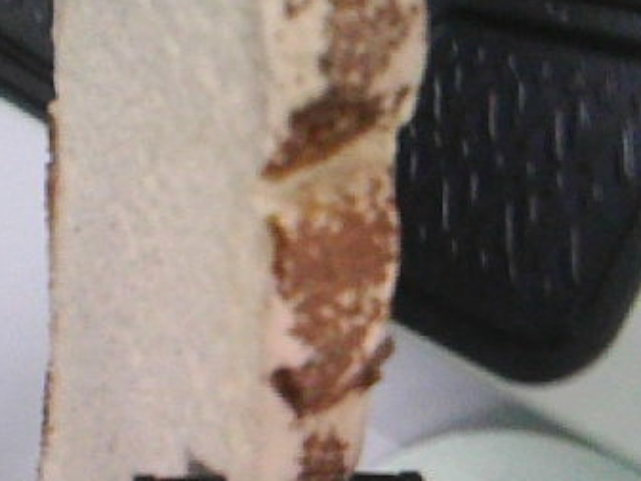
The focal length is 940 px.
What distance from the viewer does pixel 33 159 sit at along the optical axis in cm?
57.7

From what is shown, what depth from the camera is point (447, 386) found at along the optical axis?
1.213ft

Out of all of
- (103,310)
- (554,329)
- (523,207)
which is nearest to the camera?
(103,310)

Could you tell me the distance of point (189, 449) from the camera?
0.396 feet

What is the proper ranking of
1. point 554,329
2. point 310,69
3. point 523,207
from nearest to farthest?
point 310,69
point 554,329
point 523,207

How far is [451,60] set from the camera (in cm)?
35.3

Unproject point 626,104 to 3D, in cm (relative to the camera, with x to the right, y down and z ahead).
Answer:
(9.7, -4.3, 31.0)

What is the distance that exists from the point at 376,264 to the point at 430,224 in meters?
0.234

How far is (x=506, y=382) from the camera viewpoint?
0.967 feet

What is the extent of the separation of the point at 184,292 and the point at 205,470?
0.89 inches

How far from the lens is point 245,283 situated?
0.334 ft

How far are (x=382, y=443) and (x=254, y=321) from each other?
0.287 meters

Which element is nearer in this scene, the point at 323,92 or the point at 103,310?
the point at 323,92

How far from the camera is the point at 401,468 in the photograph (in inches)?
13.90

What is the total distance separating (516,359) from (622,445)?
41 mm

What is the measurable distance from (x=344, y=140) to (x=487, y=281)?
0.732ft

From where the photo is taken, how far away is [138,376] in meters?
0.134

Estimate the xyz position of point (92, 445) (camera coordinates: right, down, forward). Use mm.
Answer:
(-38, 34, 153)

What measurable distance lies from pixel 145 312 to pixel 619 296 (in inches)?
7.57

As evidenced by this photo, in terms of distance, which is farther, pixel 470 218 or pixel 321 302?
pixel 470 218

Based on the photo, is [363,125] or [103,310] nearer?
[363,125]

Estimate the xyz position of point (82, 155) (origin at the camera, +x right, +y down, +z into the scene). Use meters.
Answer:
(-0.036, -0.013, 0.141)

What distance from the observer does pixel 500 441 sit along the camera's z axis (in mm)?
332
